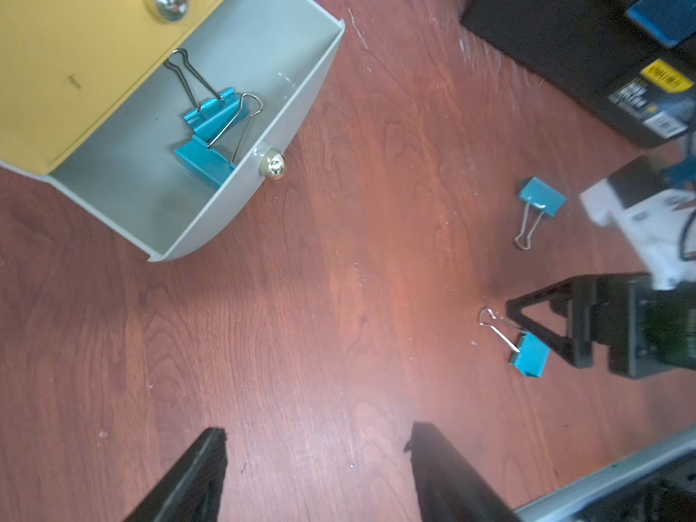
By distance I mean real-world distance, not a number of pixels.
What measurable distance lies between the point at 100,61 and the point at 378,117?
0.26 metres

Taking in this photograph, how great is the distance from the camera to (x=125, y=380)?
22.4 cm

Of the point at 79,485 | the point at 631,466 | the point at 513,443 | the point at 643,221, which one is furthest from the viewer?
the point at 631,466

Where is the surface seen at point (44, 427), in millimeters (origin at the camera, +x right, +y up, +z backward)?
(-235, -120, -202)

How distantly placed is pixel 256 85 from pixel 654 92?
0.45 meters

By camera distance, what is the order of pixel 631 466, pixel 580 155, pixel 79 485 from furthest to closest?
1. pixel 580 155
2. pixel 631 466
3. pixel 79 485

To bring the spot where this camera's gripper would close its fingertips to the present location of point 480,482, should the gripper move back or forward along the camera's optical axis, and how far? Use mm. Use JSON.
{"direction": "back", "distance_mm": 27}

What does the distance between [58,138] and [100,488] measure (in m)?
0.24

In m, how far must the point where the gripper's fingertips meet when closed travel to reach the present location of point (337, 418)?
0.20

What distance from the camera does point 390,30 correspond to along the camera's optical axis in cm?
37.1

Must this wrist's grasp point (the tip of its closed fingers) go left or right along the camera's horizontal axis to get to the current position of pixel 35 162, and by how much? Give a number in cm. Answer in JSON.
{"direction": "left", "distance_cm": 15.5}

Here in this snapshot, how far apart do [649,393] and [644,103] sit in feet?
1.09

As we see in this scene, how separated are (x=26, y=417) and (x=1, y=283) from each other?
0.330ft

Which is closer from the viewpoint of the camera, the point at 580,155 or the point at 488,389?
the point at 488,389

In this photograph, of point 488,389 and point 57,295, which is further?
point 488,389

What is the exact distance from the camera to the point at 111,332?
0.744 feet

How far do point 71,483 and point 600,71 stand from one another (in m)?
0.66

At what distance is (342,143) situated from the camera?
1.064 ft

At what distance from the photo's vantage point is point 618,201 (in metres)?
0.26

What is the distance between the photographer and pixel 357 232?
311mm

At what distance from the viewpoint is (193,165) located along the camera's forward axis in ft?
0.77

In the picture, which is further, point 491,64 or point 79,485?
point 491,64

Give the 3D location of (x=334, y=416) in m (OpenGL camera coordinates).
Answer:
(-0.014, -0.137, -0.271)

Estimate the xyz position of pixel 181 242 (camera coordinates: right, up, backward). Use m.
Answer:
(-0.100, 0.010, -0.167)

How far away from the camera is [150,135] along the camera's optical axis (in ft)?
0.80

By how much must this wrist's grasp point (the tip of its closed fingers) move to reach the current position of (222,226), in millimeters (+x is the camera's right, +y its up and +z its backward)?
(-86, 76, -117)

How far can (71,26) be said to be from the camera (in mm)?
126
